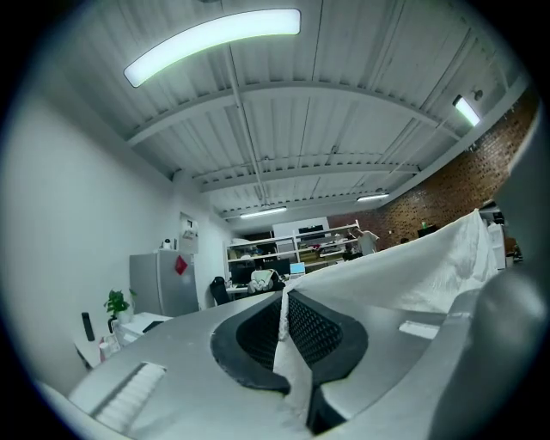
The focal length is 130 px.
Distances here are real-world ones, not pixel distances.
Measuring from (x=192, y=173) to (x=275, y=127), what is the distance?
1586 millimetres

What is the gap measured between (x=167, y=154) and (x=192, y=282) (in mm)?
1791

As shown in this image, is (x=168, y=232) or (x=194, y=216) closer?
(x=168, y=232)

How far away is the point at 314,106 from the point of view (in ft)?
3.91

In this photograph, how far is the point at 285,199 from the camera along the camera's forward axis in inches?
143.46

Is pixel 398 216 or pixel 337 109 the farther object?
pixel 398 216

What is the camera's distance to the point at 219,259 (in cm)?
305.3

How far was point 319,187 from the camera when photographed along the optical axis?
3.21 metres

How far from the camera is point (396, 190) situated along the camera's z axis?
129.06 inches

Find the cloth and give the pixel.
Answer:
(413, 266)

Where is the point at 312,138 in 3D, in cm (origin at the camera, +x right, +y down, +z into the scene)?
(50.5, -123.4, 168.1)

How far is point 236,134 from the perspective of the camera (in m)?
1.45

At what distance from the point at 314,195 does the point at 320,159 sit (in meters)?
1.54

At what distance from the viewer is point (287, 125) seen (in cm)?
143.7

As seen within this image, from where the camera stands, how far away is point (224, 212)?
3.73 metres

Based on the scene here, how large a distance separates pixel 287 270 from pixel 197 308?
2033 mm

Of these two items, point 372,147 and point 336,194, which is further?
point 336,194

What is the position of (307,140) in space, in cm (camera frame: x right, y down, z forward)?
(43.1, -121.5, 170.6)
